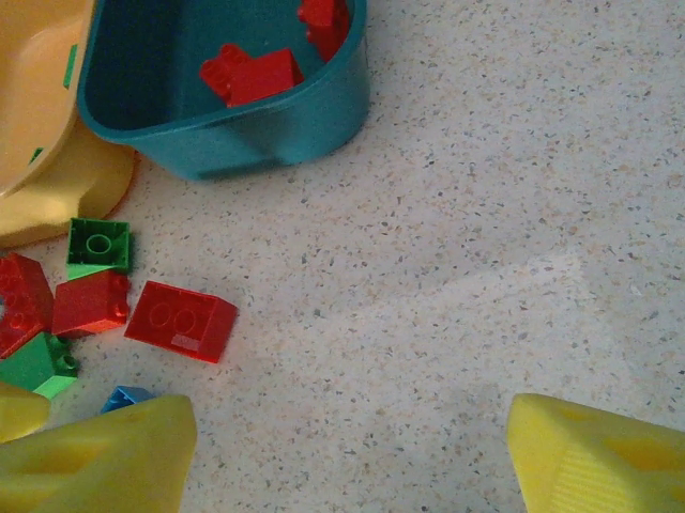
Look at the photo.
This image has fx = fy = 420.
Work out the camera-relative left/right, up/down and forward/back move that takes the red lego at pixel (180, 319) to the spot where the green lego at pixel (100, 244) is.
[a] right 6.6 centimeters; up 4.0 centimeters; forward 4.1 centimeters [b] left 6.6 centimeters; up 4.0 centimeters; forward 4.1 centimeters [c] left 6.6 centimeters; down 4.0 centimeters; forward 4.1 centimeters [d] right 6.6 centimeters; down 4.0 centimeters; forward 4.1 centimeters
b
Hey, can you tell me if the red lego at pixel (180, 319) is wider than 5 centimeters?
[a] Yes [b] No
b
